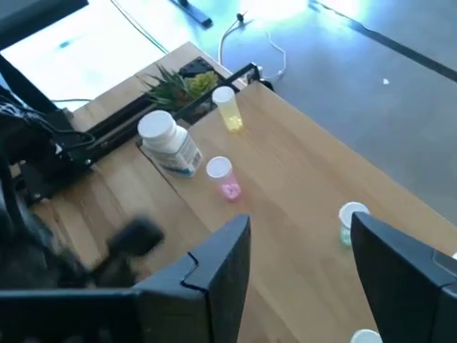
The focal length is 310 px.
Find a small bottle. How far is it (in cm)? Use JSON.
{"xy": [169, 144], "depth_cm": 34.6}
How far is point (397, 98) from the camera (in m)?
1.639
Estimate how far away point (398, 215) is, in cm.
33.5
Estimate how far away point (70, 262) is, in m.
0.252
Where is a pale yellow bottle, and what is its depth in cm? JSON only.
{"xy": [225, 99], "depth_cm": 37.9}
